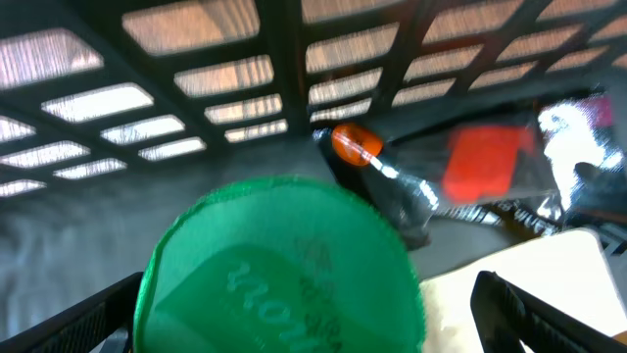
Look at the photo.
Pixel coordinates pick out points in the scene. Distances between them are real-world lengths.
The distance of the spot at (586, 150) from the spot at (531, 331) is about 11.9 cm.
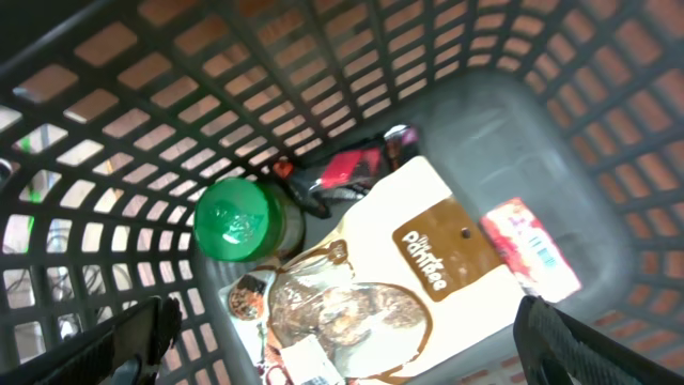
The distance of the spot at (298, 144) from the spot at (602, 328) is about 27.5 cm.
